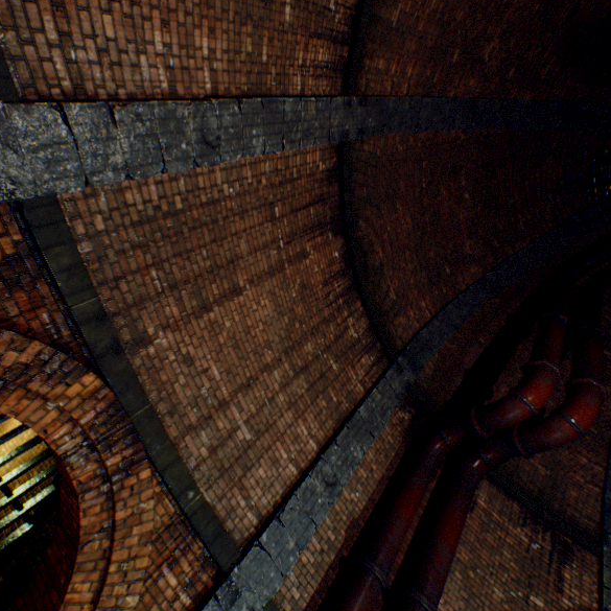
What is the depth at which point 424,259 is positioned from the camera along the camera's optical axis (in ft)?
29.4

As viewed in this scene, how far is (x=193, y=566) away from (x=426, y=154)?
9139 millimetres

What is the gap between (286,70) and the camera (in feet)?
15.0

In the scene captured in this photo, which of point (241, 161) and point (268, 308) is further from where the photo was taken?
point (268, 308)

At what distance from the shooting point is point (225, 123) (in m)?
3.91

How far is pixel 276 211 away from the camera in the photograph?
533 cm

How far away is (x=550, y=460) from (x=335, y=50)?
9.84 m

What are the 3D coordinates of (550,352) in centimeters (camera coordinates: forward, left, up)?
(643, -479, -92)

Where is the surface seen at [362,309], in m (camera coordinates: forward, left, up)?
(7.45, -1.30, -0.09)

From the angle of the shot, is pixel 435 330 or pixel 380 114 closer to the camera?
pixel 380 114

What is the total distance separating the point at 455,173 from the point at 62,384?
31.1 ft

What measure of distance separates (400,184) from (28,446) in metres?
8.87

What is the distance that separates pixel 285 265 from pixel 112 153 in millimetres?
3073

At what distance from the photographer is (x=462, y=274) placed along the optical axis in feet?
31.2

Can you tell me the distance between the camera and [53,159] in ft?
9.09

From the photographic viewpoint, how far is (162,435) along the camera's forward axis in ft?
13.3

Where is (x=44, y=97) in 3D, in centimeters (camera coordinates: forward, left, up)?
(273, 211, 168)

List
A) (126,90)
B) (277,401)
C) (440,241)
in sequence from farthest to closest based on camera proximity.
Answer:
(440,241)
(277,401)
(126,90)

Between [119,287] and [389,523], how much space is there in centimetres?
529

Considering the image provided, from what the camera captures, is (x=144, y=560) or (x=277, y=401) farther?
(x=277, y=401)

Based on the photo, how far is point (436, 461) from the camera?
21.0 feet

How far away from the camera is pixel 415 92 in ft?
23.4

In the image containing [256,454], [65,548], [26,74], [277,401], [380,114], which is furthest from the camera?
[380,114]
